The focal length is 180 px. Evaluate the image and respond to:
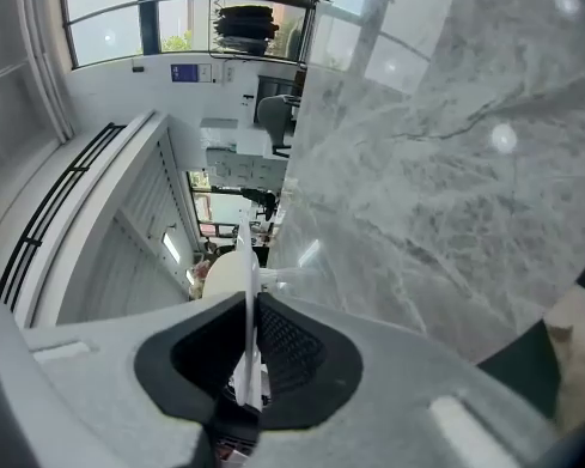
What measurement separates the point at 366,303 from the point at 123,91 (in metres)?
4.060

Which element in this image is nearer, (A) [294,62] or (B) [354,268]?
(B) [354,268]

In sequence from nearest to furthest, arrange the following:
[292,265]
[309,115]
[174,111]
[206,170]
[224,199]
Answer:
[309,115], [292,265], [174,111], [206,170], [224,199]

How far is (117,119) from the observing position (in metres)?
1.978

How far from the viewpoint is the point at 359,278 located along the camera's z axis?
27.2 cm

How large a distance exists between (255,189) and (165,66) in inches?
119.69

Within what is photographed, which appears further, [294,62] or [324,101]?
[294,62]

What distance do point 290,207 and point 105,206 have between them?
203.3 centimetres

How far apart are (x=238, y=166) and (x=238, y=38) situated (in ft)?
6.948

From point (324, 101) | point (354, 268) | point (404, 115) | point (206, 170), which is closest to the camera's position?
point (404, 115)

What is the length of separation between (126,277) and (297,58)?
450.0cm

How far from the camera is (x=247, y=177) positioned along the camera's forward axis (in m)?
3.386

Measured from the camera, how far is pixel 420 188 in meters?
0.174

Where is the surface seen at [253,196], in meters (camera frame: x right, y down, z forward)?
(-0.918, -0.868, 4.106)

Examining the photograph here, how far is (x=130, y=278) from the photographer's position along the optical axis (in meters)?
2.232

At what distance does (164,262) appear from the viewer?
3.223m

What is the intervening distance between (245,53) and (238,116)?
107.2cm

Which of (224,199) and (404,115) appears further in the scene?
(224,199)

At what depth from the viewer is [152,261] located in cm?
292.6

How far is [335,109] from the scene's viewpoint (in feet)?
1.062

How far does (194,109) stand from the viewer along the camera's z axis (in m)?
2.338

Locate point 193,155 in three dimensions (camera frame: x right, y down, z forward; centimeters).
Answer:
(-202.1, -161.7, 311.5)

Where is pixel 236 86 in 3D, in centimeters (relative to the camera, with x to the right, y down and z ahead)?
(-80.4, -232.7, 219.3)
